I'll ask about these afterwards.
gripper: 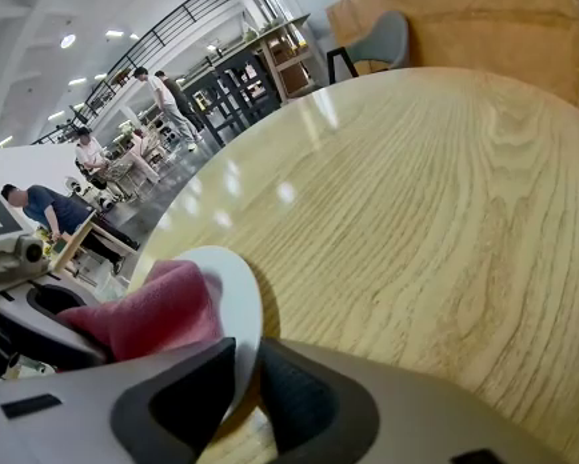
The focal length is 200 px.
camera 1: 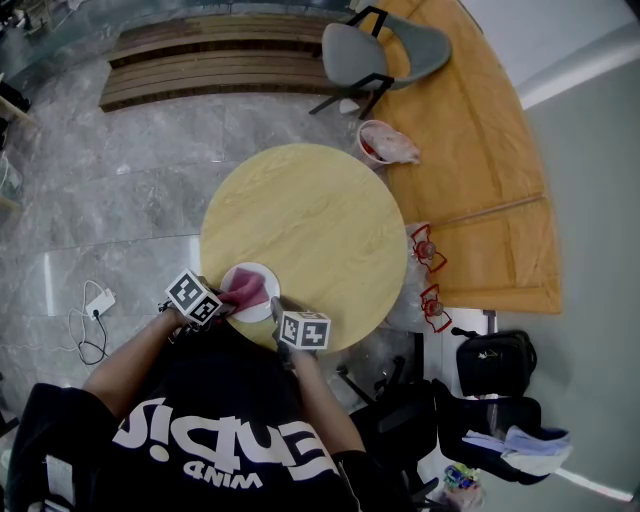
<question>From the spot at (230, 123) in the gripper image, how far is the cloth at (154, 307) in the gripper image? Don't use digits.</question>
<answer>two hundred forty-eight centimetres</answer>
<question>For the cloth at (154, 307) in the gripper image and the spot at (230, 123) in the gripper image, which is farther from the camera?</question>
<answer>the spot at (230, 123) in the gripper image</answer>
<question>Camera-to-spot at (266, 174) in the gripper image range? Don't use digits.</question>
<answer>twenty-three centimetres</answer>
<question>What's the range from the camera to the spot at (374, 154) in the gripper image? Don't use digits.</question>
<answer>eighteen centimetres</answer>
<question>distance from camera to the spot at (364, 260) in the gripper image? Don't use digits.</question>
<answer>twelve centimetres</answer>
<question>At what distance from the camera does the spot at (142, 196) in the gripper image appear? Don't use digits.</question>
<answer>two hundred eighty-one centimetres</answer>
